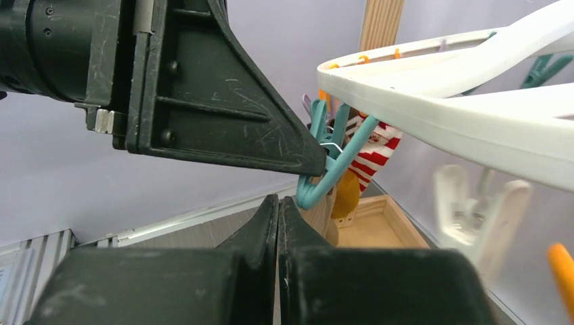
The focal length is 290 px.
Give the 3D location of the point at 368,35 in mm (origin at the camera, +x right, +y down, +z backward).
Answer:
(117, -179, -399)

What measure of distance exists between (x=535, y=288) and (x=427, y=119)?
54.6 centimetres

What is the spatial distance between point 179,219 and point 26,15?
2.040 ft

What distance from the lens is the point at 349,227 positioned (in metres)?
0.649

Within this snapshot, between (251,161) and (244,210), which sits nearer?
(251,161)

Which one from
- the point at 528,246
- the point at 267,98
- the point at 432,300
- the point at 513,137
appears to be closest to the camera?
the point at 432,300

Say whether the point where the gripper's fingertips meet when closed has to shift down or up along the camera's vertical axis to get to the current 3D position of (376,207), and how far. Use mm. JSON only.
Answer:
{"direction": "down", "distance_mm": 76}

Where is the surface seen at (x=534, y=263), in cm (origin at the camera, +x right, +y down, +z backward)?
(40.1, 15.6, -46.3)

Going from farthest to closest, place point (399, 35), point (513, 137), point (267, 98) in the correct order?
point (399, 35)
point (267, 98)
point (513, 137)

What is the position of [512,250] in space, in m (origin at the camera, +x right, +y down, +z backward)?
(0.388, 0.143, -0.492)

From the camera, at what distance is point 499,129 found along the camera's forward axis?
0.091 m

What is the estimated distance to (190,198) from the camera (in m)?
0.733

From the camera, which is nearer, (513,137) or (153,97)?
(513,137)

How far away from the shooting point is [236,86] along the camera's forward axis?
133 millimetres

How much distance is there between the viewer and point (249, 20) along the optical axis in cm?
54.4

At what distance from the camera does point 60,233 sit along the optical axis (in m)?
0.636

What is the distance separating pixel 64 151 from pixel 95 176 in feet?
0.252

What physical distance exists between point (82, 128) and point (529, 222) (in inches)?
30.67

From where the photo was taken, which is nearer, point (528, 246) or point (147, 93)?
point (147, 93)

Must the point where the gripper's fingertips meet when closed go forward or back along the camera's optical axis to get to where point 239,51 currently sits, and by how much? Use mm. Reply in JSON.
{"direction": "back", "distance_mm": 21}

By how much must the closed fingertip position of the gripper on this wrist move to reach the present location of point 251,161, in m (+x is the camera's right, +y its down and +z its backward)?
(-0.012, -0.020, 0.016)

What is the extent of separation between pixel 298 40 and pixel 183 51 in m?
0.525

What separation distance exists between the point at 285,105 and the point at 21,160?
0.617 m

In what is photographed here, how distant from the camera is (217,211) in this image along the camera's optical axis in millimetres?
711

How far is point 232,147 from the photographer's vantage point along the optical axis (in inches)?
5.28

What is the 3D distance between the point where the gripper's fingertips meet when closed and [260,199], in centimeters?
60.1

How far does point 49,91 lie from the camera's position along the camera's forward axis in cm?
13.9
